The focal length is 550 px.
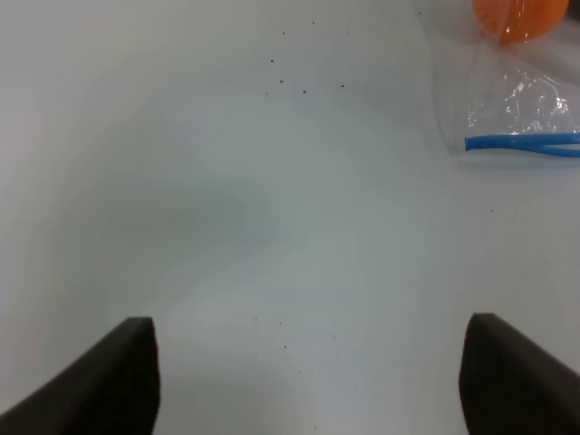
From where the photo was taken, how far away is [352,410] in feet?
0.799

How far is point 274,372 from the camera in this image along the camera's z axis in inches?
9.72

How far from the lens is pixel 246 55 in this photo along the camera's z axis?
0.943ft

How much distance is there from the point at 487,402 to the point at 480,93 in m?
0.213

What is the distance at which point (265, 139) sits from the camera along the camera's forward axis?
27.6cm

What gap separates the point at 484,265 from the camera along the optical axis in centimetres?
26.2

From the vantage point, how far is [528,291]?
25.9cm

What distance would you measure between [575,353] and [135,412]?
0.222 metres

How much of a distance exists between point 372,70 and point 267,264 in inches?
4.52

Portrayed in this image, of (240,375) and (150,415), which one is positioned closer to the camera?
(150,415)

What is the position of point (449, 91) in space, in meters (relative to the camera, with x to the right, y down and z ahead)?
(0.082, -0.063, 0.284)

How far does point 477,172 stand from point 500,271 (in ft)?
0.162

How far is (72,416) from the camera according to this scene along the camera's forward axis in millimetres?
78

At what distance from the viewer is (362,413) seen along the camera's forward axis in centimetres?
24.4

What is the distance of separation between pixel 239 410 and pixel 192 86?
0.522ft

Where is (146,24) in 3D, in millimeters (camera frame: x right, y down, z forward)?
(-75, -100, 292)

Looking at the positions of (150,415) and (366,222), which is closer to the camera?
(150,415)

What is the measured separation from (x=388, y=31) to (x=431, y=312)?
14.6 centimetres

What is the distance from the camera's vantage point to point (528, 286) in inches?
10.24

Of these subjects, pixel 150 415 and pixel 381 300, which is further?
pixel 381 300

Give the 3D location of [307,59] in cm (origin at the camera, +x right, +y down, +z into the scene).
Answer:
(1.0, -8.1, 28.7)
